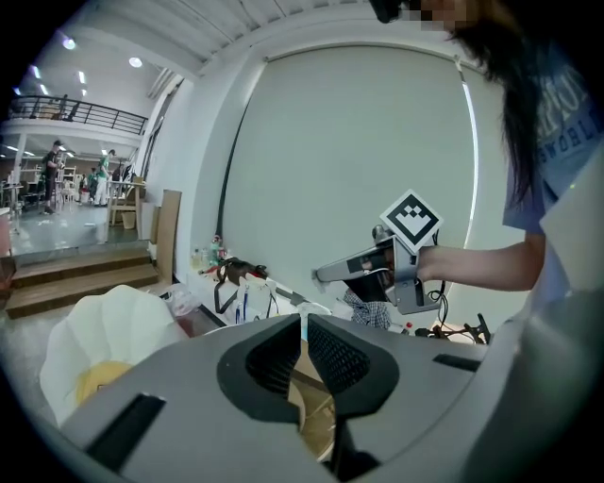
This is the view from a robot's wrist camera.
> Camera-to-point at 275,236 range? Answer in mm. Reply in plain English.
From where the picture was taken, the point at 275,236 is about 950 millimeters away.
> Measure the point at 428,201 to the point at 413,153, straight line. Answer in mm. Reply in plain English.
The vector from the point at 428,201 to the point at 413,153 has a length of 263 millimeters.
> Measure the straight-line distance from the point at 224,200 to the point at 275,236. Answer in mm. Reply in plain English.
The distance of the point at 224,200 from the point at 275,236 is about 647 millimeters.
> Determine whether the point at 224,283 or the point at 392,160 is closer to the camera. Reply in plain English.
The nearer to the camera, of the point at 224,283 and the point at 392,160, is the point at 392,160.
